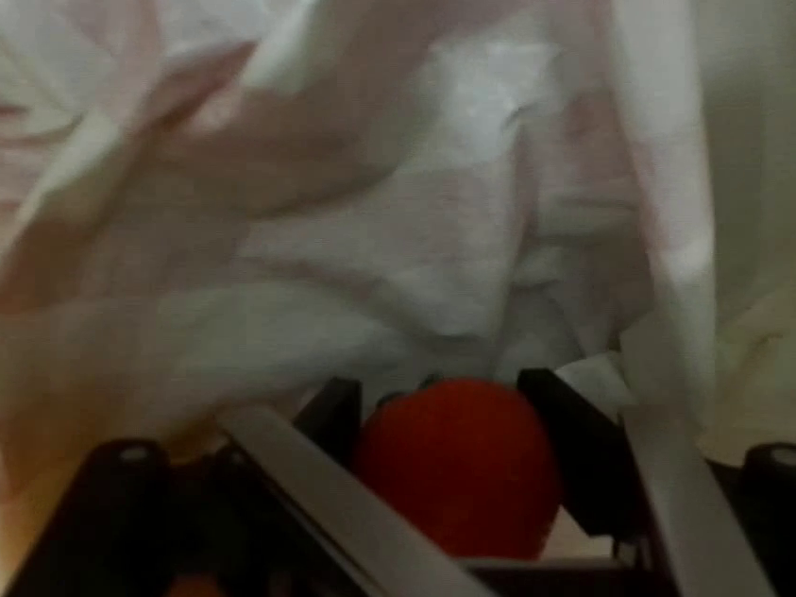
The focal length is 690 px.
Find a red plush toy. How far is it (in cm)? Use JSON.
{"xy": [455, 460], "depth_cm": 13.2}
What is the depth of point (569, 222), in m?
0.154
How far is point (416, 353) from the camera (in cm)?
16.4
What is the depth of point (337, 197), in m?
0.145
